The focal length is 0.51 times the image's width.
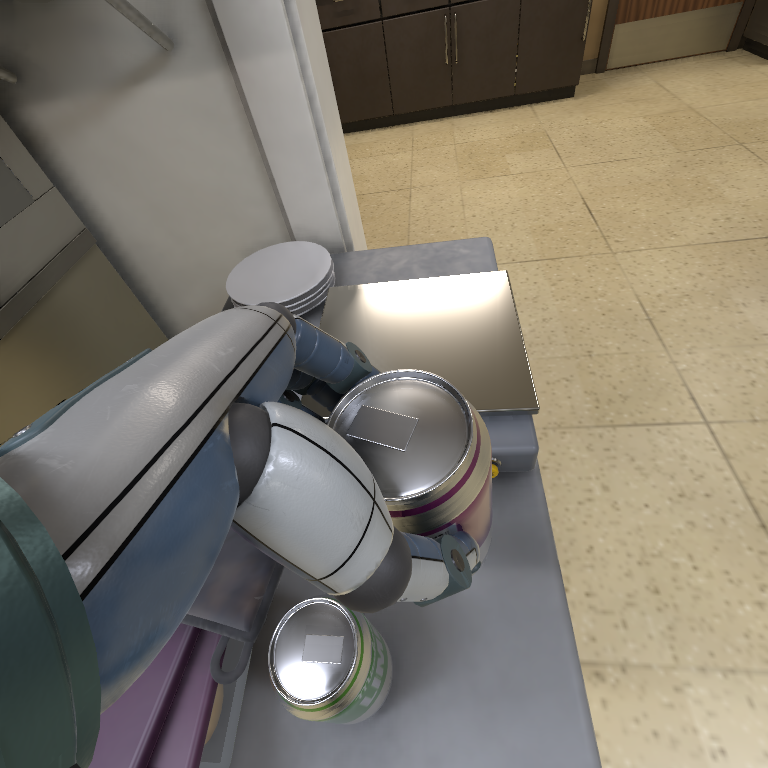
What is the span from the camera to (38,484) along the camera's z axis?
53 mm

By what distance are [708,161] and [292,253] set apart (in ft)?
8.46

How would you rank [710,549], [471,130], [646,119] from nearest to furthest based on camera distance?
[710,549] < [646,119] < [471,130]

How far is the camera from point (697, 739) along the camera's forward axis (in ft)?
2.55

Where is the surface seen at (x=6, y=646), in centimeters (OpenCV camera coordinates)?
(-3.6, 2.5, 3.8)

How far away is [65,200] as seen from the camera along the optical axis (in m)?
0.72

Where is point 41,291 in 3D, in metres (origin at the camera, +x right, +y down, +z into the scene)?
(-0.563, -0.152, 0.667)

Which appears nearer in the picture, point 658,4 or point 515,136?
point 515,136

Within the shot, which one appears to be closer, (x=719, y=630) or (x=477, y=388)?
(x=477, y=388)

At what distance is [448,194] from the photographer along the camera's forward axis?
2395 mm

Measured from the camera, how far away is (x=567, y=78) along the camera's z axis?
2.96 m

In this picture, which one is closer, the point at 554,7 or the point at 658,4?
the point at 554,7

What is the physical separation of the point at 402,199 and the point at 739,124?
2027mm

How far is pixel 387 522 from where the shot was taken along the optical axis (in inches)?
3.84

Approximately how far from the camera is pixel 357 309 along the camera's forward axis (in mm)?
538

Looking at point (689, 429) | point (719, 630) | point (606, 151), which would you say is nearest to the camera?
point (719, 630)

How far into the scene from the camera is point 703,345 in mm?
1384

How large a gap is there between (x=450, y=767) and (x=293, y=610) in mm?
167

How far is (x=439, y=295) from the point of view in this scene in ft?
1.74

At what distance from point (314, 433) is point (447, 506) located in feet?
0.22

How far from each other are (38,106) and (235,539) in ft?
2.59

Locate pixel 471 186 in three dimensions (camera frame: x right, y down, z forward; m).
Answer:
(0.521, -1.176, 2.415)

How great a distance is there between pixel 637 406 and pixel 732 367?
1.164 feet
